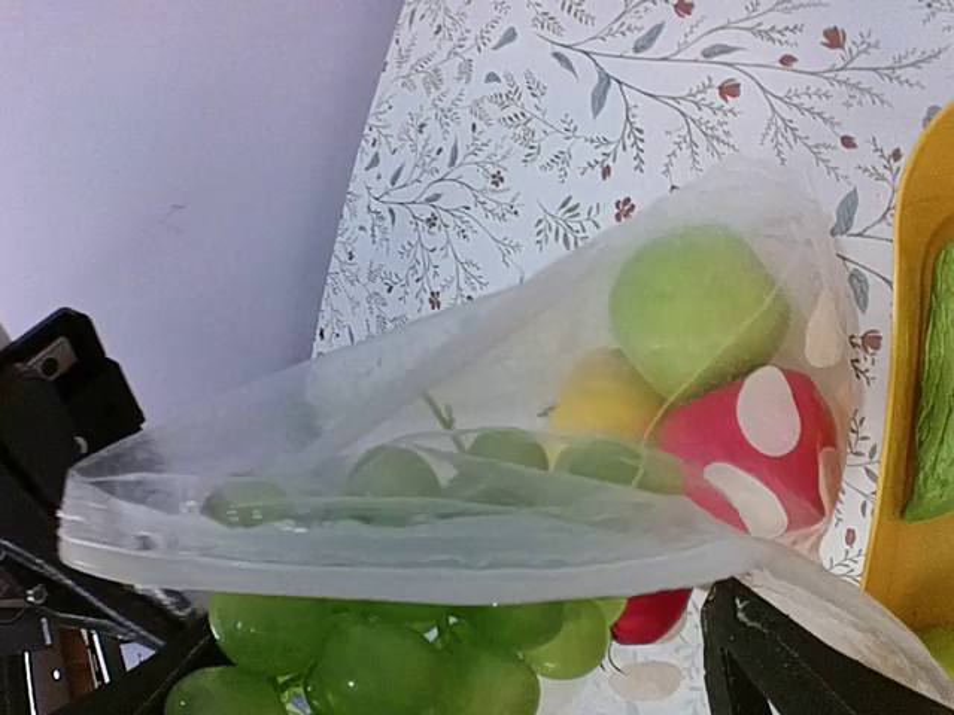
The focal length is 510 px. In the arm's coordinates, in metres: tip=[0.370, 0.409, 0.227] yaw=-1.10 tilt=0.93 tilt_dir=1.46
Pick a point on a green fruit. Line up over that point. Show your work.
Green fruit: at (190, 693)
Spot straight below the gripper: (486, 614)
Gap right in the picture ≈ -0.006 m
Gap up in the picture ≈ 0.000 m
Picture right, in the arm's axes = (cos(yaw), sin(yaw)) = (cos(-1.10), sin(-1.10)) = (0.454, -0.891)
Picture up, in the arm's axes = (-sin(yaw), cos(yaw)) = (0.891, 0.454)
Move = gap right × picture right + gap up × picture up = -0.006 × (0.454, -0.891) + 0.000 × (0.891, 0.454) = (-0.003, 0.005) m
Target = tip + move = (0.370, 0.409) + (-0.003, 0.005) = (0.367, 0.414) m
Length of the move = √((-0.003)² + 0.005²) = 0.006 m
Already lined up (within 0.02 m)? 0.006 < 0.02, so yes
